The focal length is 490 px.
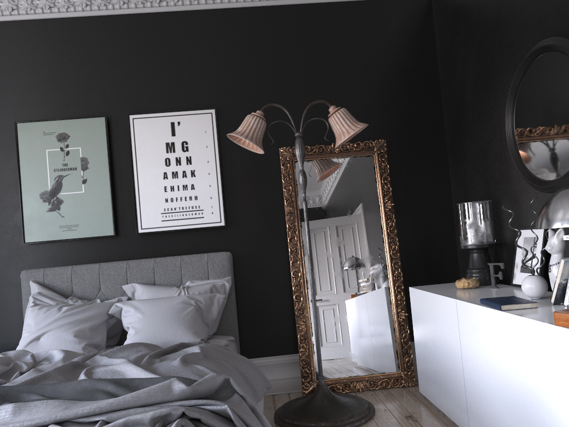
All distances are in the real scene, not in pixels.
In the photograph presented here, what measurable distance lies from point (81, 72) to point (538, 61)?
3678 mm

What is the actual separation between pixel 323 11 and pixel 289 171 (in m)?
1.54

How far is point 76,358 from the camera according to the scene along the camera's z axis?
3019 millimetres

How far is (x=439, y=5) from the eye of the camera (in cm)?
449

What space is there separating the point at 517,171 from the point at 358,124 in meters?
1.18

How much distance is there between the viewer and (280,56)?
14.9 feet

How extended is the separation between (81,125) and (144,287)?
5.11 ft

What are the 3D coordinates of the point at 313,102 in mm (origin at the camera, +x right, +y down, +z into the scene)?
(228, -945, 3856)

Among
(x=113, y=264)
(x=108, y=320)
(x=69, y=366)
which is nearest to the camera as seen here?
(x=69, y=366)

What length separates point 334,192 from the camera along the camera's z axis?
4449 mm

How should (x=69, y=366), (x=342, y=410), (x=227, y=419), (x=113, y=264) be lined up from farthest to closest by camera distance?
(x=113, y=264) → (x=342, y=410) → (x=69, y=366) → (x=227, y=419)

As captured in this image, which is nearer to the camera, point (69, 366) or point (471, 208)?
point (69, 366)

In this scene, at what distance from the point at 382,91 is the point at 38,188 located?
3.20 m

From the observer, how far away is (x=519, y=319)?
2329 mm

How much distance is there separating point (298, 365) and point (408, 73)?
2870 mm

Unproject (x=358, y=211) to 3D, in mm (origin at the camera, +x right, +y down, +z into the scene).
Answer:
(669, -106, 4441)

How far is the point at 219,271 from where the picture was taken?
4.25 m

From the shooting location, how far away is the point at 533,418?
2.28 meters

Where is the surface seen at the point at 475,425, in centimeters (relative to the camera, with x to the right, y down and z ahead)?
(113, 120, 293)

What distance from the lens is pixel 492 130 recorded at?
3.73 meters

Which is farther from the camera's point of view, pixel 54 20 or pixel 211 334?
pixel 54 20

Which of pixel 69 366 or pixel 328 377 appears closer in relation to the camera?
pixel 69 366

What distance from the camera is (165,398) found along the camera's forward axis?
6.78ft
